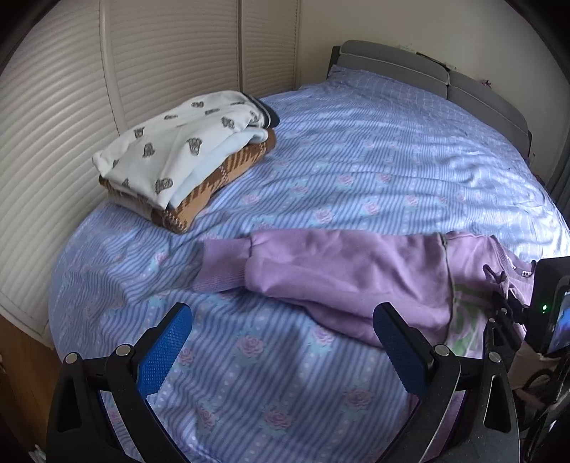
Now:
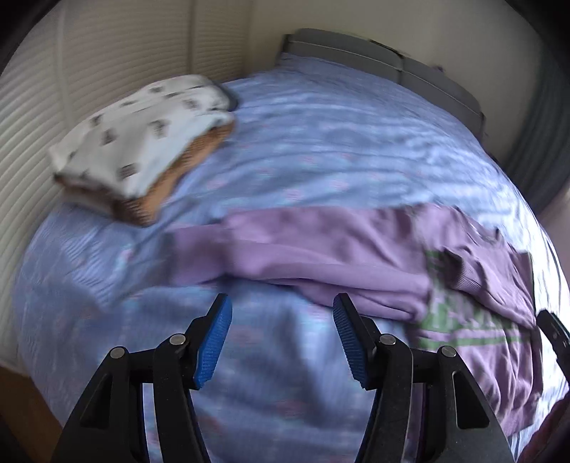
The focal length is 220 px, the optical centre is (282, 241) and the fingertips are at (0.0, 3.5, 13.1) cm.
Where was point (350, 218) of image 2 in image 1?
[375, 244]
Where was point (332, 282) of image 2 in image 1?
[342, 308]
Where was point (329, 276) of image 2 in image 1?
[340, 302]
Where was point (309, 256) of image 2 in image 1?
[324, 279]
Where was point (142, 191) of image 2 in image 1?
[176, 203]
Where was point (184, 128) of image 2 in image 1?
[221, 145]
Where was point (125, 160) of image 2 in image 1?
[162, 173]
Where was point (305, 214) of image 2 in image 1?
[329, 236]
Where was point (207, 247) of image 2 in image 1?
[230, 259]
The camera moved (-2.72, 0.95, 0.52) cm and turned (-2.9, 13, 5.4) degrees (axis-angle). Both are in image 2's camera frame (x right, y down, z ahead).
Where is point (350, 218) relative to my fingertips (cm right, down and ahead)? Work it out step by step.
Match in image 1: (375, 244)
Lens distortion: too large to triangulate
Depth by eye ~ 23.2 cm
Right of the camera ~ 7.5 cm
Down from the camera ~ -2.5 cm
From the fingertips = (right, down, depth) - fingertips = (7.5, -2.5, 23.2) - (0.0, 3.5, 13.1) = (7.5, -6.0, 10.1) cm
Between the fingers? no
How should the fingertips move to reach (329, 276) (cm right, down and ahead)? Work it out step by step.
Match in image 1: (340, 302)
Lens distortion: small
Corrected for the turn = (340, 302) rotated by (2.9, -13, -5.4) degrees = (293, 285)
Disparity in x = 293 - 329 = -36 px
Pixels from centre = 293 - 282 = 11 px
Depth = (focal length * move right - pixels from centre * move ahead) / disparity = (220 * (-2.72) - 11 * 0.52) / (-36) = (-598.4 - 5.72) / (-36) = -604.12 / (-36) = 16.8 cm
Right of the camera = (x - centre x) * depth / focal length = (329 - 282) * 16.8 / 220 = 3.6 cm
Down from the camera = (y - centre y) * depth / focal length = (276 - 241) * 16.8 / 220 = 2.7 cm
From the fingertips = (right, down, depth) - fingertips = (3.6, 2.7, 16.8) - (0.0, 3.5, 13.1) = (3.6, -0.8, 3.7) cm
Between the fingers? no
